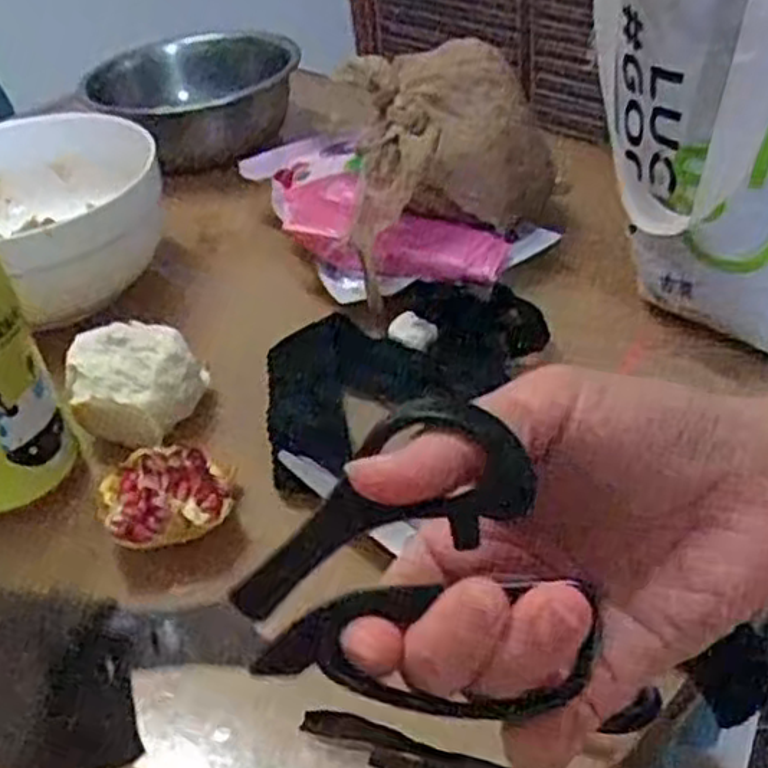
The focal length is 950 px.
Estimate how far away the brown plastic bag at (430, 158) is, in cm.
57.6
